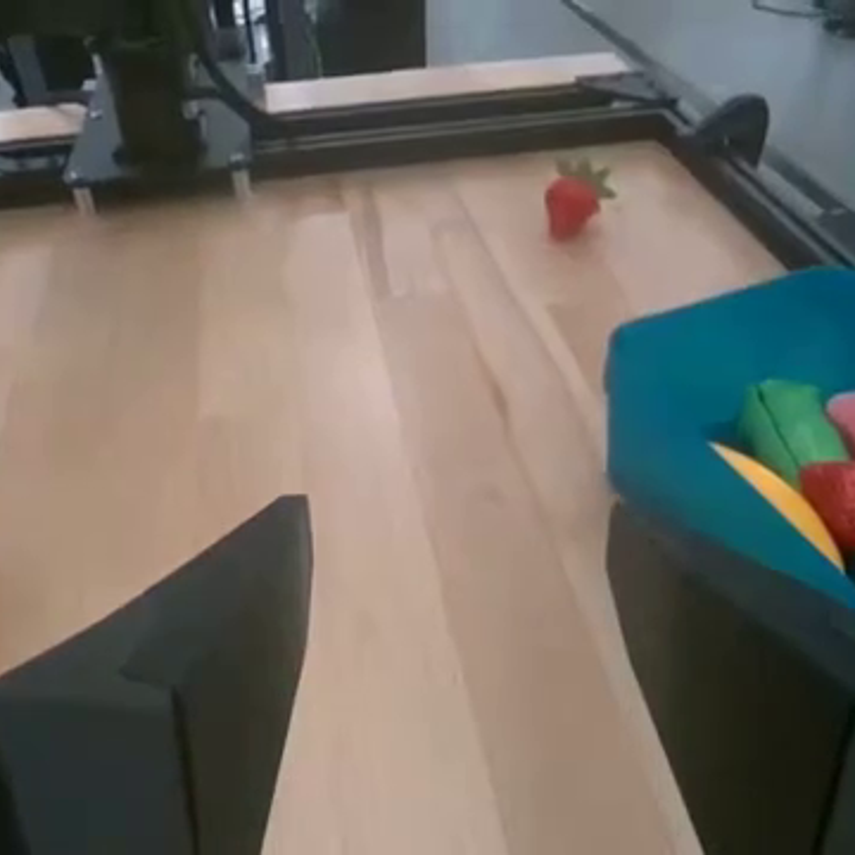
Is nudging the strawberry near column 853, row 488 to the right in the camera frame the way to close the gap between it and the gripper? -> no
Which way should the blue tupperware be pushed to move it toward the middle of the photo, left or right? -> left
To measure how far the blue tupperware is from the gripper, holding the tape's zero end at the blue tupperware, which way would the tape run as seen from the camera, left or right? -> left
